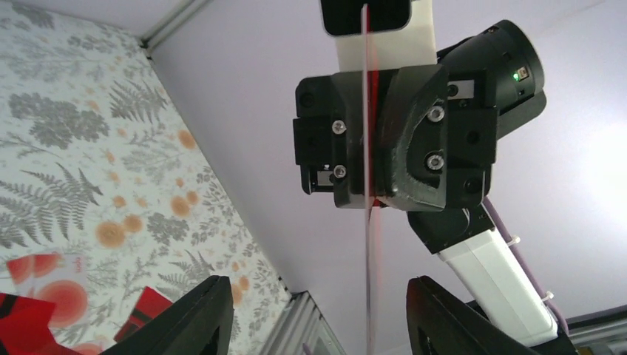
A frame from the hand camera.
Measured from the camera, the point at (352, 38) is 16 centimetres away.
Measured from the camera, the point at (39, 188) is 40 centimetres away.
Measured from the camera, the point at (383, 226) is 73 centimetres away.
